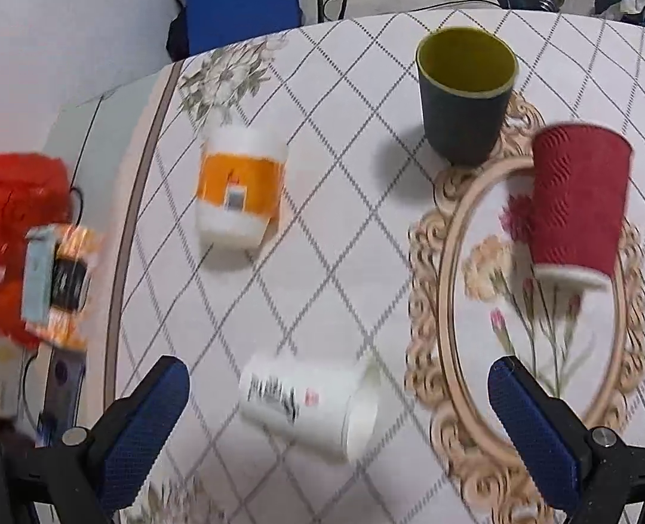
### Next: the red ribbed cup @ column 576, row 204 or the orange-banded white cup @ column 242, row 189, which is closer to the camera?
red ribbed cup

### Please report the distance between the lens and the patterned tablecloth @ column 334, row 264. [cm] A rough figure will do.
30

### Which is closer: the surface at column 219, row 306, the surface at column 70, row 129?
surface at column 219, row 306

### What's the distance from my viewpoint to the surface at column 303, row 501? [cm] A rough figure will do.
26

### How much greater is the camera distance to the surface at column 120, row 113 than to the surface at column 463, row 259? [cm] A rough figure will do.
18

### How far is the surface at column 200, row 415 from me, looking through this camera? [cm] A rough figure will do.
30

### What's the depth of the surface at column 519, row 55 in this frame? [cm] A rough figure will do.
30

